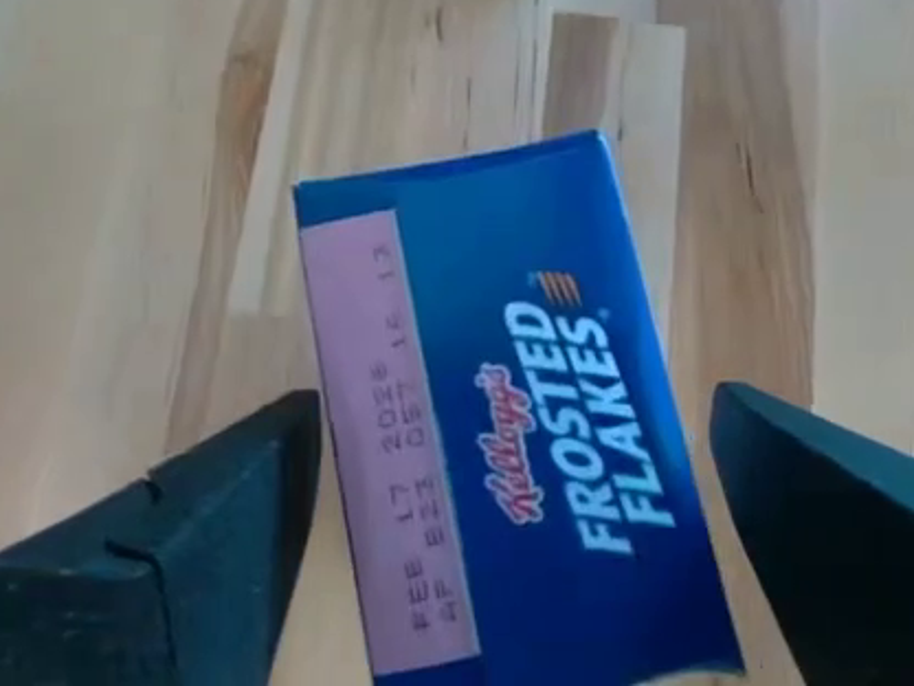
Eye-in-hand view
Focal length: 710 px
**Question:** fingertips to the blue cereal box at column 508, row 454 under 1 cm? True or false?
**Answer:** False.

